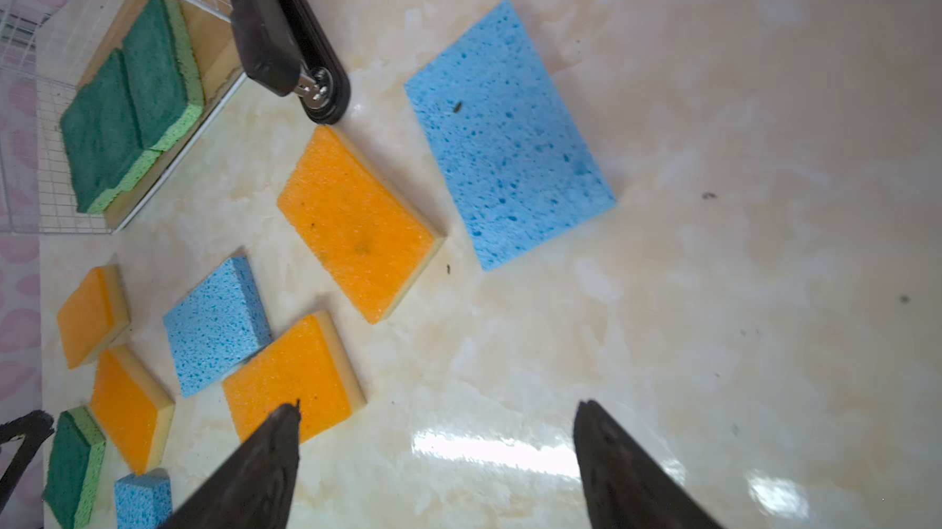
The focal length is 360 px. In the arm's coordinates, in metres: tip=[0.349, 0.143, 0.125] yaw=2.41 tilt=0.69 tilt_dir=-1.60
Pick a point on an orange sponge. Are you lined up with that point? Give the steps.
Orange sponge: pixel (302, 369)
Where the gripper would land if lowered straight down: (529, 324)
Offset right in the picture ≈ -0.154 m
Offset up in the picture ≈ -0.041 m
Picture right, in the arm's axes = (cos(yaw), sin(yaw)) = (cos(2.41), sin(2.41)) = (-0.744, 0.668)
Picture up, in the arm's axes = (-sin(yaw), cos(yaw)) = (-0.668, -0.744)
Move = offset right × picture right + offset up × picture up = -0.154 × (-0.744, 0.668) + (-0.041) × (-0.668, -0.744) = (0.142, -0.072) m
Target = tip + move = (0.349, 0.143) + (0.142, -0.072) = (0.491, 0.071) m
Distance to move = √(0.142² + (-0.072)²) = 0.159 m
Lined up (within 0.02 m)? 0.159 ≥ 0.02, so no
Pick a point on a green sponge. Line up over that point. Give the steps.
Green sponge: pixel (165, 84)
Where the gripper would land if lowered straight down: (529, 324)
Offset right in the picture ≈ -0.302 m
Offset up in the picture ≈ 0.172 m
Picture right, in the arm's axes = (cos(yaw), sin(yaw)) = (cos(2.41), sin(2.41)) = (-0.744, 0.668)
Picture up, in the arm's axes = (-sin(yaw), cos(yaw)) = (-0.668, -0.744)
Move = offset right × picture right + offset up × picture up = -0.302 × (-0.744, 0.668) + 0.172 × (-0.668, -0.744) = (0.110, -0.330) m
Target = tip + move = (0.349, 0.143) + (0.110, -0.330) = (0.459, -0.187) m
Distance to move = √(0.110² + (-0.330)²) = 0.348 m
Lined up before moving (within 0.02 m)? 0.348 ≥ 0.02, so no
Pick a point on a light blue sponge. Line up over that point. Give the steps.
Light blue sponge: pixel (218, 330)
Where the gripper would land if lowered straight down: (529, 324)
Offset right in the picture ≈ -0.259 m
Offset up in the picture ≈ -0.027 m
Picture right, in the arm's axes = (cos(yaw), sin(yaw)) = (cos(2.41), sin(2.41)) = (-0.744, 0.668)
Picture up, in the arm's axes = (-sin(yaw), cos(yaw)) = (-0.668, -0.744)
Move = offset right × picture right + offset up × picture up = -0.259 × (-0.744, 0.668) + (-0.027) × (-0.668, -0.744) = (0.211, -0.153) m
Target = tip + move = (0.349, 0.143) + (0.211, -0.153) = (0.560, -0.010) m
Distance to move = √(0.211² + (-0.153)²) = 0.261 m
Lined up before moving (within 0.02 m)? 0.261 ≥ 0.02, so no
